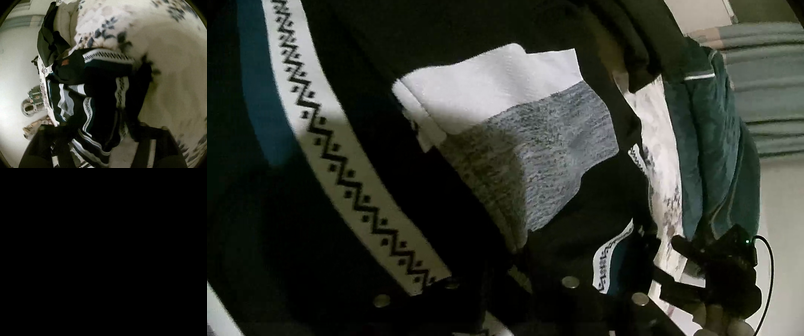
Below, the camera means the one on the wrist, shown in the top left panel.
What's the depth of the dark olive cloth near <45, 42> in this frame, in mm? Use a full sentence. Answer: The depth of the dark olive cloth near <45, 42> is 165 millimetres.
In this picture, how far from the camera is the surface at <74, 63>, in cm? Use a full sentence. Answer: The surface at <74, 63> appears at a camera distance of 20.5 centimetres.
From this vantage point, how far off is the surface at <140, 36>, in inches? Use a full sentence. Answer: In this image, the depth of the surface at <140, 36> is roughly 3.9 inches.
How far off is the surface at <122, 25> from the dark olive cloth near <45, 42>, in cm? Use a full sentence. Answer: Taking depth into account, the dark olive cloth near <45, 42> and the surface at <122, 25> are 22.2 centimetres apart.
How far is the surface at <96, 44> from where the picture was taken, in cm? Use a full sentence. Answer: Seen from the camera, the surface at <96, 44> lies at a depth of 15.8 centimetres.
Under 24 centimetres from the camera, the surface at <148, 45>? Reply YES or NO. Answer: YES
